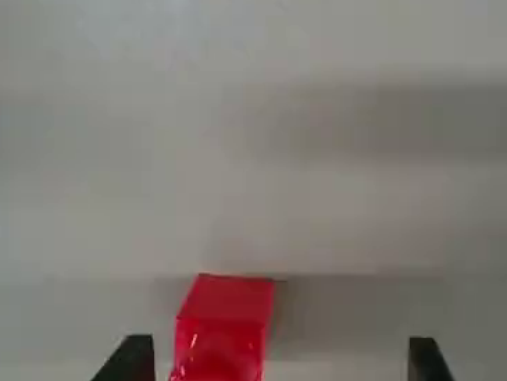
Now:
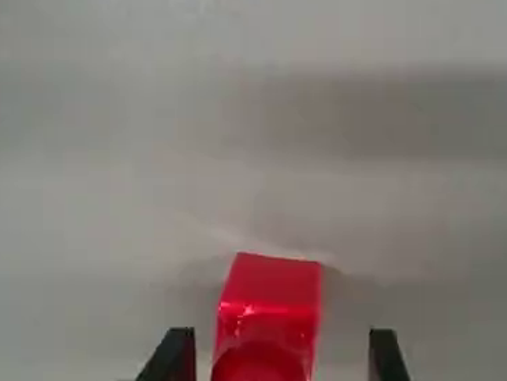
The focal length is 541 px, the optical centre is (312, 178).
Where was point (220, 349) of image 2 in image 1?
[177, 359]
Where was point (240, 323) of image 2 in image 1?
[196, 336]
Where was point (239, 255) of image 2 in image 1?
[199, 275]
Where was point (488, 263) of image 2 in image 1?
[425, 278]
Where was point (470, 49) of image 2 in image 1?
[397, 88]
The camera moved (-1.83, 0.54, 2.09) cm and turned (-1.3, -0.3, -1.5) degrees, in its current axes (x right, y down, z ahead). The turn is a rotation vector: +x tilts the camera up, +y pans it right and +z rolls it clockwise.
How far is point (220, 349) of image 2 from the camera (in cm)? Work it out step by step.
In image 1: (177, 359)
Lens distortion: small
Without the rotation = (177, 359) rotated by (1.3, 0.3, 1.5) degrees = (176, 342)
Shift in x = 176 − 220 = -44 px
Pixels from centre = 176 − 312 = -136 px
Depth = (focal length × move right − pixels from centre × move ahead) / shift = (541 × (-1.83) − (-136) × 2.09) / (-44) = (-990.03 − (-284.24)) / (-44) = -705.79 / (-44) = 16.0 cm
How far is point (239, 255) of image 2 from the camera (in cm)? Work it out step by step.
In image 1: (199, 275)
Lens distortion: small
Without the rotation = (199, 275) rotated by (1.3, 0.3, 1.5) degrees = (200, 259)
Shift in x = 200 − 239 = -39 px
Pixels from centre = 200 − 312 = -112 px
Depth = (focal length × move right − pixels from centre × move ahead) / shift = (541 × (-1.83) − (-112) × 2.09) / (-39) = (-990.03 − (-234.08)) / (-39) = -755.95 / (-39) = 19.4 cm
